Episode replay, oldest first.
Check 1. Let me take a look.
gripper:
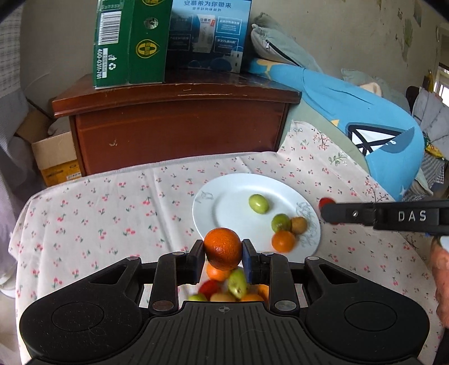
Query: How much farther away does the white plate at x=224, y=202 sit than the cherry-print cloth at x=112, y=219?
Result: 0.058 metres farther.
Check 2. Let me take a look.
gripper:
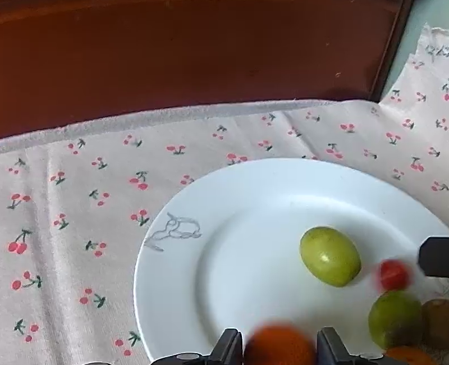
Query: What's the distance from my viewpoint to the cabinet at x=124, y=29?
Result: Depth: 0.264 metres.
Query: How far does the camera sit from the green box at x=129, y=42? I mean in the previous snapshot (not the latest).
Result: Roughly 0.222 metres.
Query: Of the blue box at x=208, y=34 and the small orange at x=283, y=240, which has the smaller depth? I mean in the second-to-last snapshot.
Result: The small orange, by the look of it.
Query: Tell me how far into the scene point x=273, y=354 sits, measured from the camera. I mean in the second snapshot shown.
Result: That's 0.130 metres.
